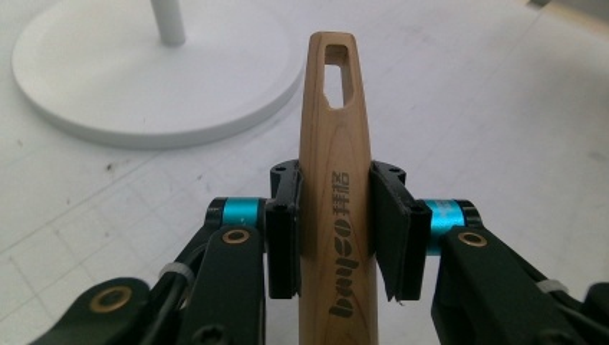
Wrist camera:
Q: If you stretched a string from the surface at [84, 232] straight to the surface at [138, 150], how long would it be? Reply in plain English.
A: Looks like 5.7 centimetres.
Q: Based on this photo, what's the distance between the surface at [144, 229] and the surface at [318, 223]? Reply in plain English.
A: It's about 12.1 centimetres.
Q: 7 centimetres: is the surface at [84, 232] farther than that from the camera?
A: Yes.
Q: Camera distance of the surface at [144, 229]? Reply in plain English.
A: That's 16.5 centimetres.
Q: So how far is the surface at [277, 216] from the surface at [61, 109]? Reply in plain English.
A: I get 19.4 centimetres.
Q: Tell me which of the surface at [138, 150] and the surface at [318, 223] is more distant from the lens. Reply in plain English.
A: The surface at [138, 150], by depth.
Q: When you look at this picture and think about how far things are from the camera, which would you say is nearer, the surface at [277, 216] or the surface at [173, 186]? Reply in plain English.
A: The surface at [277, 216] is closest.
